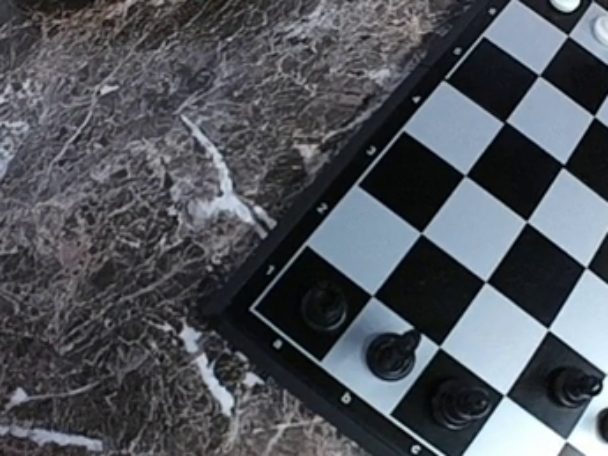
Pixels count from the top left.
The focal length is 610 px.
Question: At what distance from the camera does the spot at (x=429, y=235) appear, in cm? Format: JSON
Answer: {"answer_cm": 23.1}

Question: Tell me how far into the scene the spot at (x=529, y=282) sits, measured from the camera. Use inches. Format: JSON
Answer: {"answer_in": 8.9}

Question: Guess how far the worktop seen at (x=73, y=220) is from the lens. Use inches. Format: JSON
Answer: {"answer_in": 9.8}

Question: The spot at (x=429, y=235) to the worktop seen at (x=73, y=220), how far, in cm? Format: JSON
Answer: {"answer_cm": 14.9}

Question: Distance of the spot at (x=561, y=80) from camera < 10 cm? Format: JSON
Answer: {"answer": false}

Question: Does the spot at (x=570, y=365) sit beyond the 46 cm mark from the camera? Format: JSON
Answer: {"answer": false}

